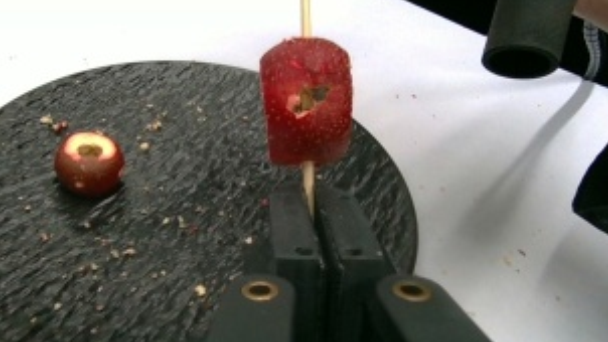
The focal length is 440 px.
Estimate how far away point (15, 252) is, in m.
0.17
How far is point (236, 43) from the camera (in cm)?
35.7
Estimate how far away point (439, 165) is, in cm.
27.6
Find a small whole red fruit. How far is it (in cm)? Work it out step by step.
Location: (89, 157)
Edge pixels: (55, 163), (123, 163)
Size in pixels = 123 - 55 = 68 px
Physical size ≈ 2.9 cm
Depth = focal length * physical size / size in pixels = 440 * 2.9 / 68 = 18.8 cm
